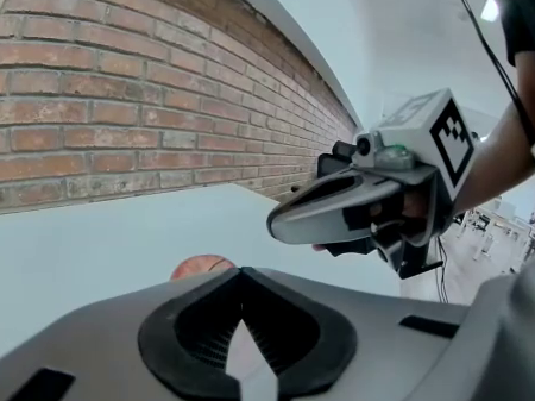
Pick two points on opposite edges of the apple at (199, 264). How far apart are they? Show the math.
Real size: about 5.3 cm
Edges: (173, 270), (227, 259)
Apparent size = sqrt((227 - 173)^2 + (270 - 259)^2) = 55 px
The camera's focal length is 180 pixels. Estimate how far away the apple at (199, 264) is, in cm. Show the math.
Depth = focal length * real size / apparent size = 180 * 5.3 / 55 = 17.3 cm
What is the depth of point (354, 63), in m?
1.22
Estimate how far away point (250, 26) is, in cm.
53.6
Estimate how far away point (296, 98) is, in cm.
92.3
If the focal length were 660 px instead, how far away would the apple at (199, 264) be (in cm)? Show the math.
Depth = focal length * real size / apparent size = 660 * 5.3 / 55 = 63.6 cm
